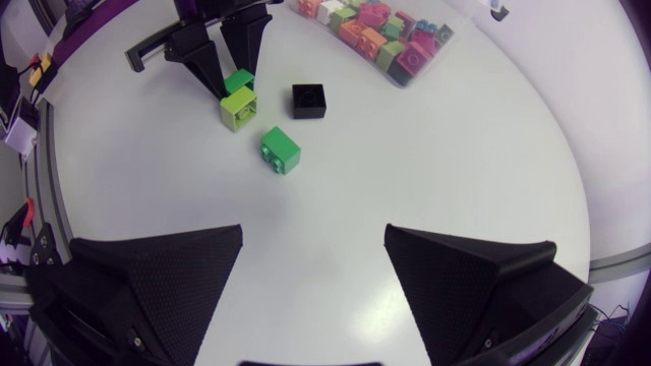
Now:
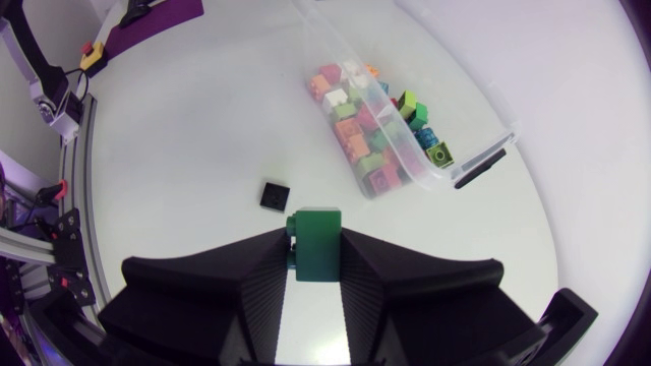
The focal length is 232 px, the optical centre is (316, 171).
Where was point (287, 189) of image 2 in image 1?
[319, 86]
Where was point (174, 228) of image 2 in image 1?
[183, 185]
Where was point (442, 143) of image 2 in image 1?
[444, 28]
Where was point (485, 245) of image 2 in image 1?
[510, 122]
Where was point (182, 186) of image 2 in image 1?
[181, 131]
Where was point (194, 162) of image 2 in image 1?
[190, 100]
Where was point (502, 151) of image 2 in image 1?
[505, 9]
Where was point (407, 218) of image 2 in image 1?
[441, 101]
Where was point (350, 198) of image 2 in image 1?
[383, 90]
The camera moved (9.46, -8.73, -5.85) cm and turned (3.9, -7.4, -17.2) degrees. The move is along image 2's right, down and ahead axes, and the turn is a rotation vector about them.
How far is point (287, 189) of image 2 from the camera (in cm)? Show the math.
Match in image 1: (319, 86)
Lens distortion: small
Corrected for the turn = (319, 86) rotated by (-3.9, 7.4, 17.2) degrees = (371, 111)
Disparity in x = 371 - 287 = 84 px
Pixels from centre = 371 - 316 = 55 px
Depth = (focal length * move right - pixels from centre * move ahead) / disparity = (232 * 9.46 - 55 * (-5.85)) / 84 = (2194.72 - (-321.75)) / 84 = 2516.47 / 84 = 30.0 cm
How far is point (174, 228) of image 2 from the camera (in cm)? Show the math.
Match in image 1: (183, 185)
Lens distortion: too large to triangulate
Depth by eye ~ 27.4 cm
